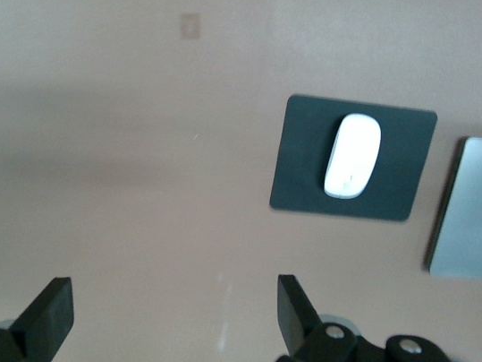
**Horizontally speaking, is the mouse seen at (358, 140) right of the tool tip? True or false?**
true

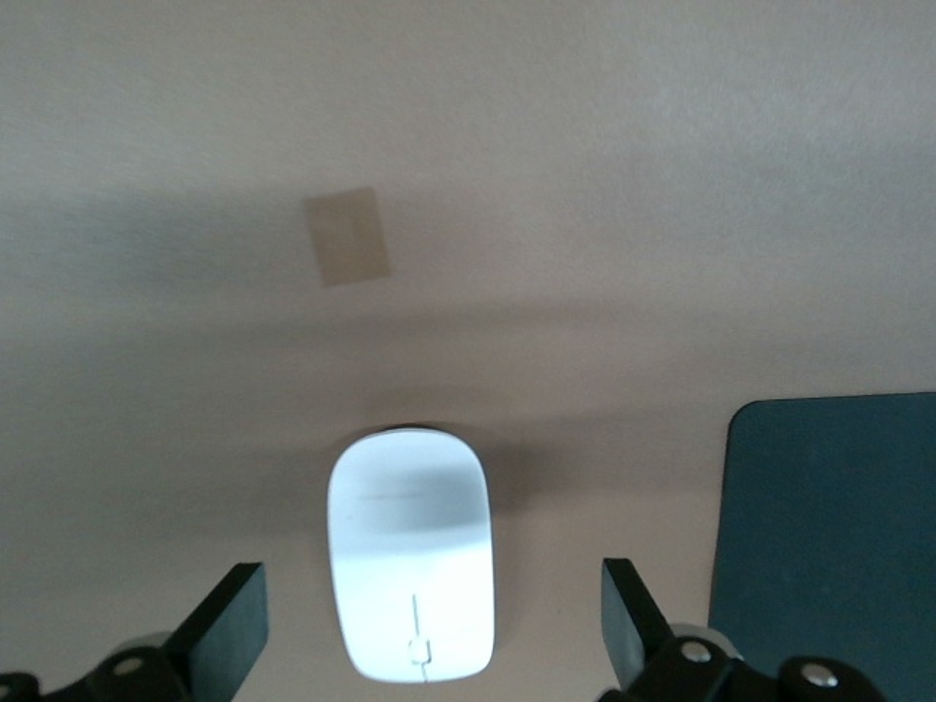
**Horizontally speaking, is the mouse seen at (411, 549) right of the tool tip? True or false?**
false

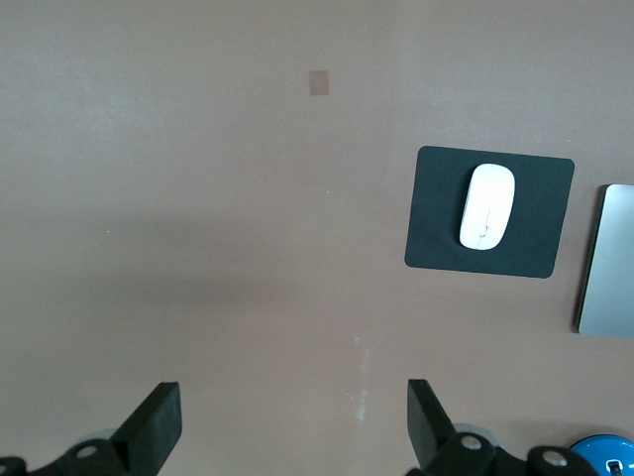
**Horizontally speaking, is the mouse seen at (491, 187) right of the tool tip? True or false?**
true

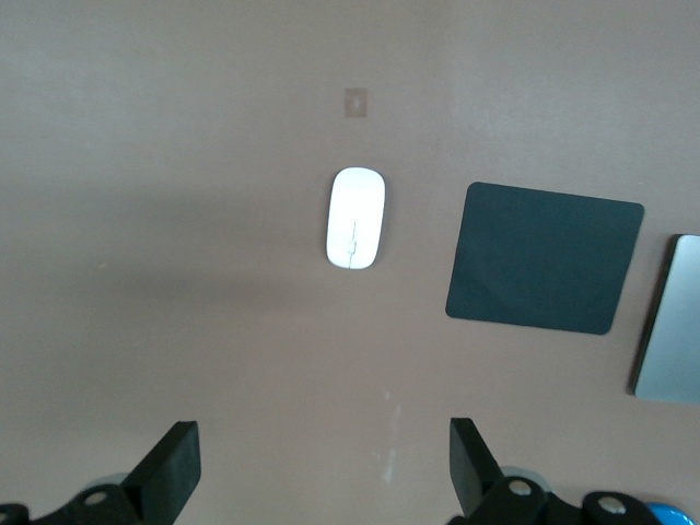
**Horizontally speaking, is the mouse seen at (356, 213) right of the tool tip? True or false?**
true

